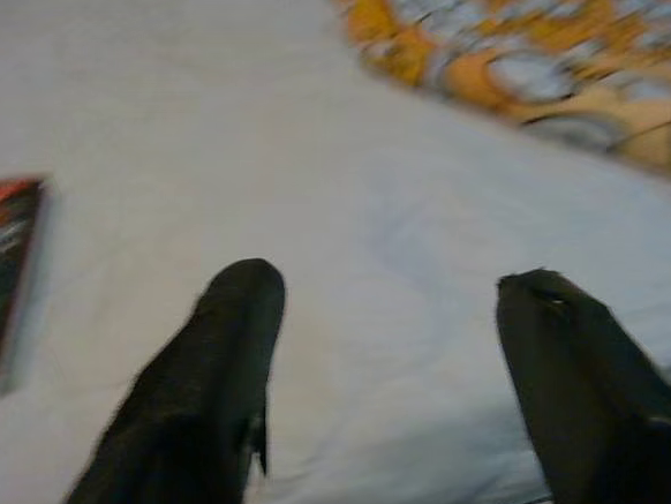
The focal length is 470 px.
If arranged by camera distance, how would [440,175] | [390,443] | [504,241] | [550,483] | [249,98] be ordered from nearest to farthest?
[550,483], [390,443], [504,241], [440,175], [249,98]

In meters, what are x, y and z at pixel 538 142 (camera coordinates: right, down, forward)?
(0.228, -0.122, 0.516)

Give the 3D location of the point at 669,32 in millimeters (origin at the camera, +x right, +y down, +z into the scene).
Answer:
(619, -407, 843)

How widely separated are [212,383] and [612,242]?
42.2 cm

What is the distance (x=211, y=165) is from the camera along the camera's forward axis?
0.45m

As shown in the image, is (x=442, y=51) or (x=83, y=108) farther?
(x=442, y=51)

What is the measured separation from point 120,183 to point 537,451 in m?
0.41

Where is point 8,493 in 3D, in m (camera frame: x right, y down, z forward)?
(-0.168, 0.124, 0.248)

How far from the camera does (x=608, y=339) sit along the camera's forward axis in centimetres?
6.9

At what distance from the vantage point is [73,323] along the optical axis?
0.30m

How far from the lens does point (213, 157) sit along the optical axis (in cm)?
45.9

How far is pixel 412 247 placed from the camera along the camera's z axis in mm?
379

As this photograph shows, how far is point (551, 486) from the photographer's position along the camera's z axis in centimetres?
7.3

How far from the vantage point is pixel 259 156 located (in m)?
0.47

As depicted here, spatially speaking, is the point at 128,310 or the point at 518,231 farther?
the point at 518,231

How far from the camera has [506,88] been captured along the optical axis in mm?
533

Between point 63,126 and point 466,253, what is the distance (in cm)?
41.5

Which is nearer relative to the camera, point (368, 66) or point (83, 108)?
point (83, 108)

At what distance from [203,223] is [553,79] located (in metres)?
0.42

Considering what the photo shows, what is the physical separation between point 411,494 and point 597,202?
322 millimetres

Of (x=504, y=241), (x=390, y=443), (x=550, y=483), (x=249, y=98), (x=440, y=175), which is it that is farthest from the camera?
(x=249, y=98)

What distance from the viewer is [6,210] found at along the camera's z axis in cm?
37.3

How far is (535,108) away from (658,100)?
4.78 inches
